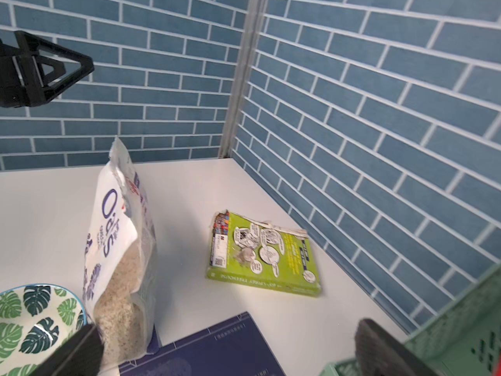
Aligning with the dark blue book at x=218, y=368. Lateral correction? Vertical correction? Answer in a sentence. In its own frame, the gripper should go toward the dark blue book at x=218, y=368 by 0.5 centimeters to the left and 26.0 centimeters down.
Tell me the horizontal and vertical moves to align the end effector with the leaf-patterned breakfast bowl at x=8, y=334. Answer in a sentence. To aim the arm at the leaf-patterned breakfast bowl at x=8, y=334, jog it 24.7 centimeters to the left and 19.4 centimeters down.
How far apart are the jaw tips and the green picture-covered book at x=260, y=255? Answer in a sentence. From the end effector fingertips to the green picture-covered book at x=260, y=255 it is 40.2 centimeters.
How far past the fingertips, in the pointing direction, is the leaf-patterned breakfast bowl at x=8, y=334? Answer in a sentence. The approach depth from the fingertips to the leaf-patterned breakfast bowl at x=8, y=334 is about 13.3 centimeters.
